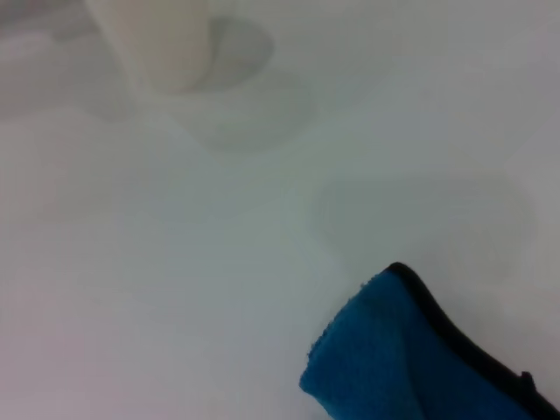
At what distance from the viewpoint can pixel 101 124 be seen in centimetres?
31.8

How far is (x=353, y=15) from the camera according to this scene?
0.350 metres

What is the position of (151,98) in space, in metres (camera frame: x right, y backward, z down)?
(-0.083, -0.328, -0.070)

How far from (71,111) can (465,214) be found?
23.8cm

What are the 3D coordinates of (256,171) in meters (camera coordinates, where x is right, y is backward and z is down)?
(-0.016, -0.289, -0.022)

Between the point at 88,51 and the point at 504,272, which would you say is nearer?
the point at 504,272

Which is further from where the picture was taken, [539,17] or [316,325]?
[539,17]

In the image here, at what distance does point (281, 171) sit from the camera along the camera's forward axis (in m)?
0.288

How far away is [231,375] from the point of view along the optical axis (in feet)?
0.756

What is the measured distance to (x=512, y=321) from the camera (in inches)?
9.21

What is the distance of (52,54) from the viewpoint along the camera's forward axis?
0.358 metres

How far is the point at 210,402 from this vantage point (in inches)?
8.87

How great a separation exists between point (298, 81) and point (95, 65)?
135 millimetres

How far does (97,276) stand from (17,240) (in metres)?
0.052

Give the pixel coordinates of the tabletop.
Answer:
(131, 289)

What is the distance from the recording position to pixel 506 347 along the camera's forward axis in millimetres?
228

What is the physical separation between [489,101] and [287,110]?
0.114m
